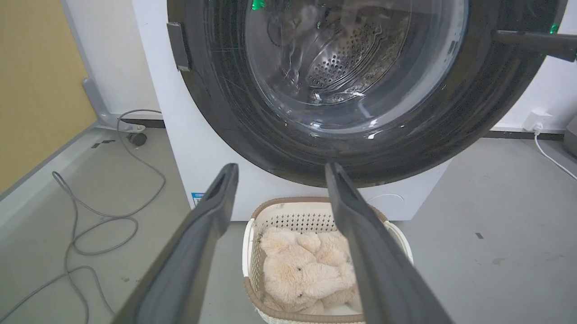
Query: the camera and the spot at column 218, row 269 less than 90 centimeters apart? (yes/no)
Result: Yes.
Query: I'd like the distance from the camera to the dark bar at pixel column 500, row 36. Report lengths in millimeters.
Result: ~295 millimeters.
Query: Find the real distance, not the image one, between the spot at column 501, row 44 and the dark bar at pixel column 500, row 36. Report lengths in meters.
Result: ~0.013 meters.
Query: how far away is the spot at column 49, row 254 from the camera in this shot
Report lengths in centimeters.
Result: ~52.0 centimeters.
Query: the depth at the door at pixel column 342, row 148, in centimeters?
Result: ~42.6 centimeters.
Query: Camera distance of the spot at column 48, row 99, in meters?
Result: ~0.670 meters.
